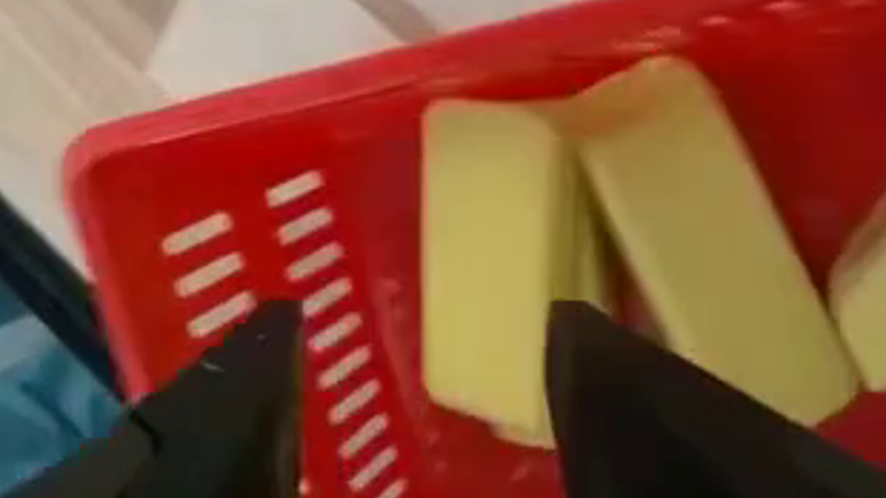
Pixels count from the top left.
Q1. Depth estimate for the yellow block at pixel column 498, row 178, please. Give it in inches.
A1. 5.4 inches.

Q2. How much jaw opening does the yellow block at pixel column 498, row 178 require (inches)?
A2. 0.9 inches.

